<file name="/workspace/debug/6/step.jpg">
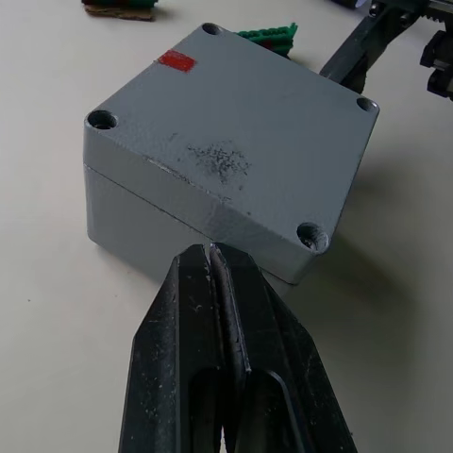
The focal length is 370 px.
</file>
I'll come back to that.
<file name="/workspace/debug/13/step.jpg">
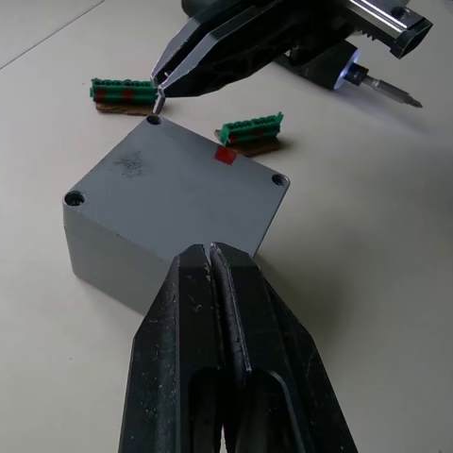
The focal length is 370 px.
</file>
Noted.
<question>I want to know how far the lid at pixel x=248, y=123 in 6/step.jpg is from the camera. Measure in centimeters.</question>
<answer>11.0 cm from the camera.</answer>
